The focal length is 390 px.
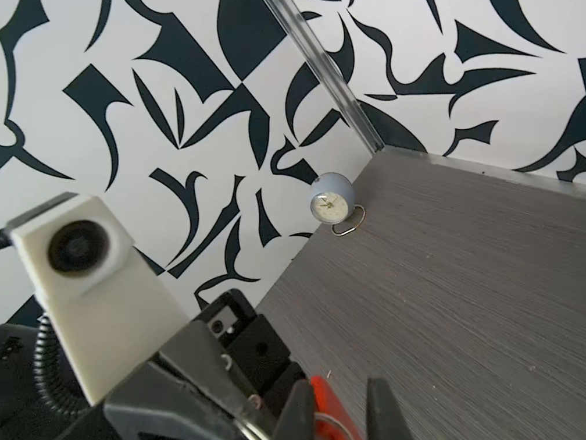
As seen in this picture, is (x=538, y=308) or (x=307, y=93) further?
(x=307, y=93)

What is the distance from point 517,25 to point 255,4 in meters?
0.478

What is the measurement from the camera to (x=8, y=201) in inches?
24.90

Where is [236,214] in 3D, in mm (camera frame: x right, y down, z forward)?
(-108, -14, 797)

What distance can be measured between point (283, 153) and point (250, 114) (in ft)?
0.339

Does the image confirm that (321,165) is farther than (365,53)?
Yes

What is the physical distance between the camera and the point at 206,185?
0.756 m

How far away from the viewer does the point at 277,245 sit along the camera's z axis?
2.819 feet

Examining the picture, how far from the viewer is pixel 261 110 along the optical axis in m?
0.764

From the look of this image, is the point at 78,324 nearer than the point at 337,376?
Yes

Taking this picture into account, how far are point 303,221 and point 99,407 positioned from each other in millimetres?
709

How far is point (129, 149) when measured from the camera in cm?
68.3

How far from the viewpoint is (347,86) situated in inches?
31.27

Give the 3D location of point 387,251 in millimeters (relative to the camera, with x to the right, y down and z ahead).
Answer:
(158, 47, 641)

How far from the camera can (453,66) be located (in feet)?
1.721

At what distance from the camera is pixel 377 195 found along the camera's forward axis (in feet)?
2.435

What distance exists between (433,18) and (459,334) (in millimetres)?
388

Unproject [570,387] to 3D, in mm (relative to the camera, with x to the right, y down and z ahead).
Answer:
(275, 154, 372)

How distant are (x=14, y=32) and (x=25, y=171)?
0.607 feet

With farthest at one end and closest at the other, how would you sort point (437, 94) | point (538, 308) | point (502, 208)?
point (437, 94) → point (502, 208) → point (538, 308)

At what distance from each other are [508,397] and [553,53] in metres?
0.355

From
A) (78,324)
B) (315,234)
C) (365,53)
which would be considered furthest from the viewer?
(315,234)

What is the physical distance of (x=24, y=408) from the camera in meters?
0.231
